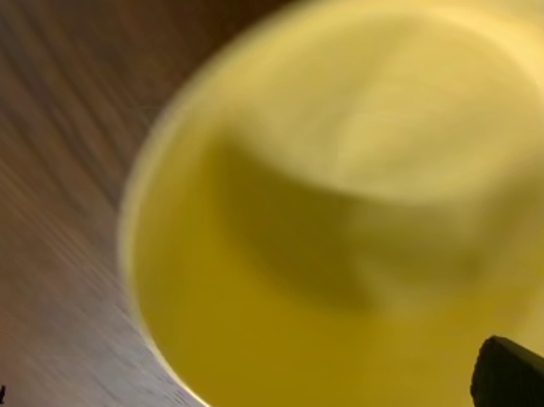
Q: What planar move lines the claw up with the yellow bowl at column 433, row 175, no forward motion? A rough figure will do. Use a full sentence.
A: Before approaching the yellow bowl, the arm must first move 53 mm to the right and 15 mm up.
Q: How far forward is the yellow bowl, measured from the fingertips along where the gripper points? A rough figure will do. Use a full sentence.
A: In the gripper's forward direction, the gap from the tips to the yellow bowl measures 55 mm.
